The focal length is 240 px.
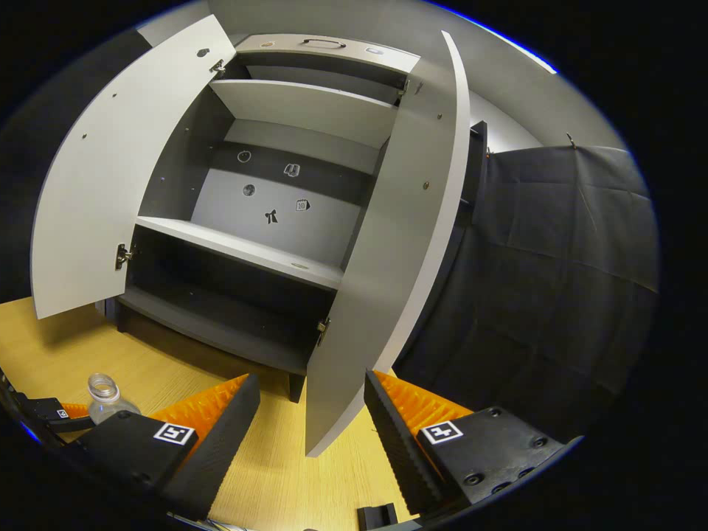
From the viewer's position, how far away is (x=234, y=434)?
0.074 metres

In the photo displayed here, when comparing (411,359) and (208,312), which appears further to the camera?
(411,359)

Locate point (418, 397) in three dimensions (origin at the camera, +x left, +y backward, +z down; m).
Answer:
(-0.037, -0.103, 0.076)

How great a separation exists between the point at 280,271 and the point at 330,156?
424 mm

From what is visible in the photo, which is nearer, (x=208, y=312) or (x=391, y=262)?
(x=391, y=262)

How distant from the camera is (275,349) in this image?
49.0 centimetres

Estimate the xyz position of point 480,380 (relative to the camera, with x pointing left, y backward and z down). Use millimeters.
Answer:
(-557, -772, 524)

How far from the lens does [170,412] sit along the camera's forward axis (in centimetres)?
6.4

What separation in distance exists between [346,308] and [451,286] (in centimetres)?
90.4

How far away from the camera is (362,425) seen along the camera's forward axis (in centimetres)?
46.9

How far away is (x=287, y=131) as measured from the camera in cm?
58.1

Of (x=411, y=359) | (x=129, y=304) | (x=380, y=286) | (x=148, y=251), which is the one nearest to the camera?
(x=380, y=286)

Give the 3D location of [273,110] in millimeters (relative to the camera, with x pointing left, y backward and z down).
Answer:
(196, -497, -495)

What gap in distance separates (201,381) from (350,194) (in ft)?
2.195

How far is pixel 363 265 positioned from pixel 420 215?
5.91 inches

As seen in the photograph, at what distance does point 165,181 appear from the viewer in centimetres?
38.2

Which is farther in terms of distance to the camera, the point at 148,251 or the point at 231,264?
the point at 231,264

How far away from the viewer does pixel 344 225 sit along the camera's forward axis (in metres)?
0.641

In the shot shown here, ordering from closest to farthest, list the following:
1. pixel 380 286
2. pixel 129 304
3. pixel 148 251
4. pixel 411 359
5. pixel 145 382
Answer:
pixel 380 286, pixel 145 382, pixel 129 304, pixel 148 251, pixel 411 359

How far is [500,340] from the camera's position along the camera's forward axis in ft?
2.557

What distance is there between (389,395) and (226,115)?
0.800 m

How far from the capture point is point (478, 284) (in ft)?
3.170

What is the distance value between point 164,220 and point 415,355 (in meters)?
1.213
